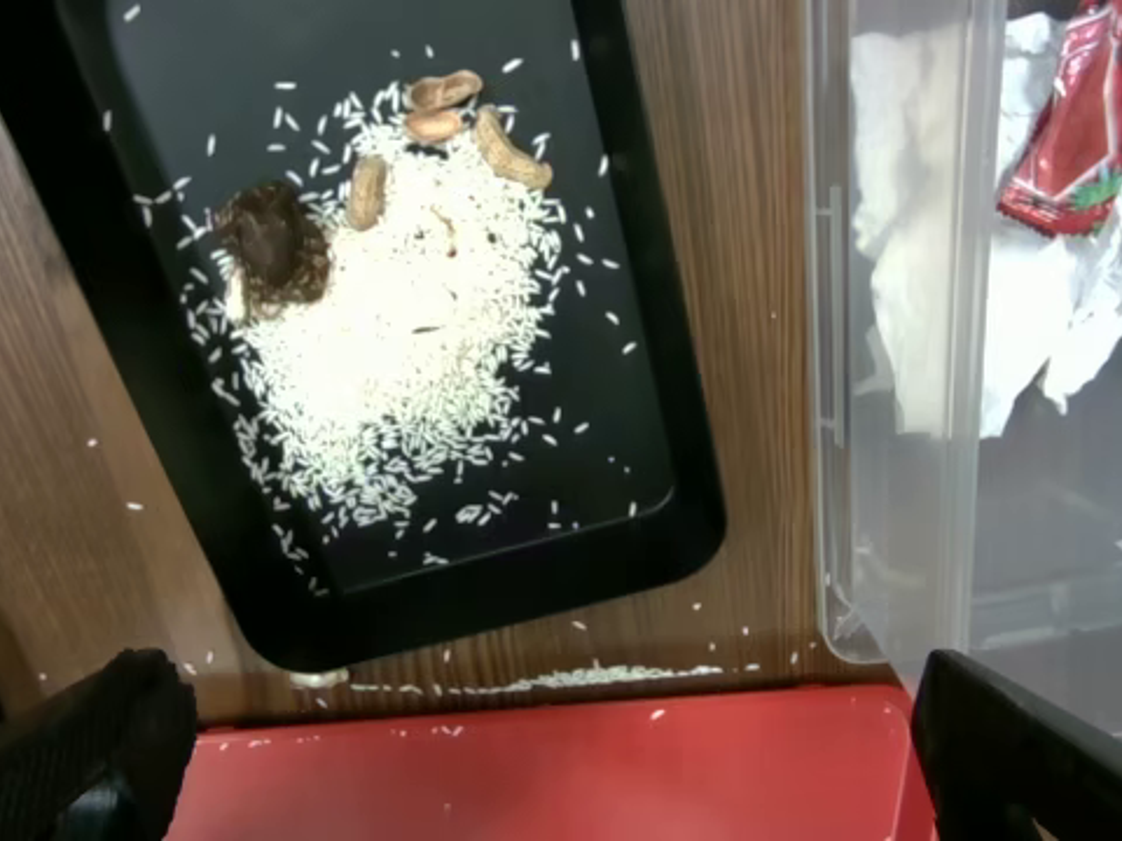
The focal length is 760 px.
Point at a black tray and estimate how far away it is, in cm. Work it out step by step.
Pixel: (174, 68)
Opposite edges: (108, 342), (664, 226)
Apparent size = √((664 − 108)² + (342 − 226)²) = 568 px
True size ≈ 19.7 cm
Depth = focal length × true size ÷ apparent size = 760 × 19.7 ÷ 568 = 26.4 cm
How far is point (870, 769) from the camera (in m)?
0.376
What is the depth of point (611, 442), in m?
0.309
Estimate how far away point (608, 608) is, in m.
0.338
